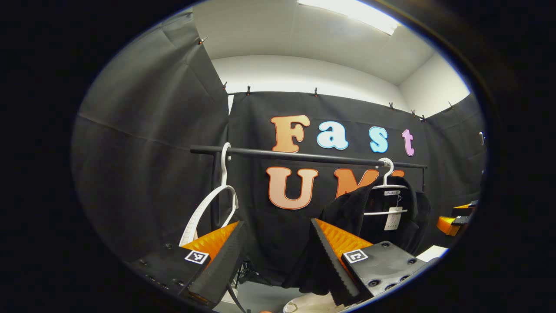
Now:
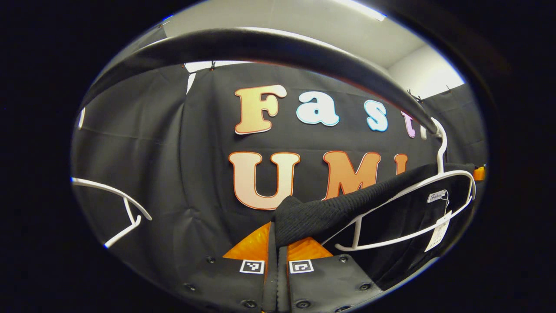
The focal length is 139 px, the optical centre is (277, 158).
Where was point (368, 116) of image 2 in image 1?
[371, 141]
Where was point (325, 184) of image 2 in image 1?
[335, 192]
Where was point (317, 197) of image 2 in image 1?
[329, 200]
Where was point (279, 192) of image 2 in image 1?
[301, 197]
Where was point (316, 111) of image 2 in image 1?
[331, 138]
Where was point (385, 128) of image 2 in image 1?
[385, 150]
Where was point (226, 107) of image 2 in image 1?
[264, 131]
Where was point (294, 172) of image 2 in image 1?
[313, 183]
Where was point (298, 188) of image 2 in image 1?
[315, 194]
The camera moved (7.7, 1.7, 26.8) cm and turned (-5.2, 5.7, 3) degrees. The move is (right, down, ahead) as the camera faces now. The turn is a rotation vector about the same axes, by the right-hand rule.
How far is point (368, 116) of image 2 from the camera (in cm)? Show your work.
Match in image 1: (371, 141)
Lens distortion: too large to triangulate
Depth by eye ≈ 68.7 cm
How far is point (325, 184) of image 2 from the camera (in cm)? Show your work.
Match in image 1: (335, 192)
Lens distortion: too large to triangulate
Depth by eye ≈ 63.1 cm
